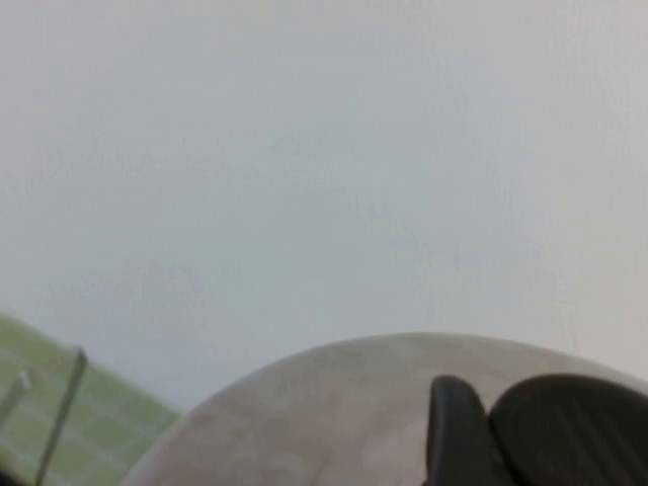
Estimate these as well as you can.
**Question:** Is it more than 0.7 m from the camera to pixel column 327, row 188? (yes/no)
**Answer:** no

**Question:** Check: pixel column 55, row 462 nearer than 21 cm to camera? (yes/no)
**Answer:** no

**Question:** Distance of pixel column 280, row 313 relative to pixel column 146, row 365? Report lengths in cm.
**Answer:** Going straight from pixel column 146, row 365 to pixel column 280, row 313 covers 19.7 cm.

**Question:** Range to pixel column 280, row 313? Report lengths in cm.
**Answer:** Measured from the camera, pixel column 280, row 313 is 47.6 cm away.

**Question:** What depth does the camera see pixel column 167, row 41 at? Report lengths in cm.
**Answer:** Pixel column 167, row 41 lies at roughly 43.3 cm from the camera.

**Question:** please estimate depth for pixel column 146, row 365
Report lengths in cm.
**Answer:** The depth of pixel column 146, row 365 is 60.1 cm.

